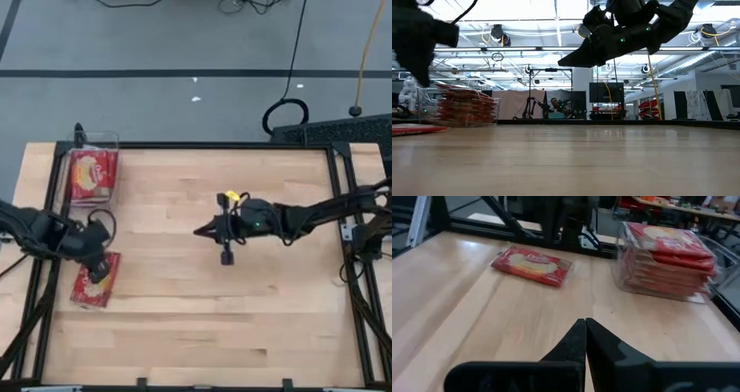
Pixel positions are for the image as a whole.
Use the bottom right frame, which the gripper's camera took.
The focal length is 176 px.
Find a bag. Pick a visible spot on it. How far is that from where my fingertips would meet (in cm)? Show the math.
Where the fingertips would meet: pixel (584, 324), depth ≈ 10.9 cm
Bag: pixel (532, 265), depth ≈ 39.4 cm
Forward = object depth − fingertip depth = 39.4 − 10.9 = 28.5 cm
Right of the fingertips ≈ -8.8 cm
Down from the fingertips ≈ -8.4 cm
Straight-line distance = √(forward² + right² + down²) = √(28.5² + (-8.8)² + (-8.4)²) = 31.0 cm
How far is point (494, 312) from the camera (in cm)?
29.1
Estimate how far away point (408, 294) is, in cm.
29.1
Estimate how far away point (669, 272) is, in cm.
35.4
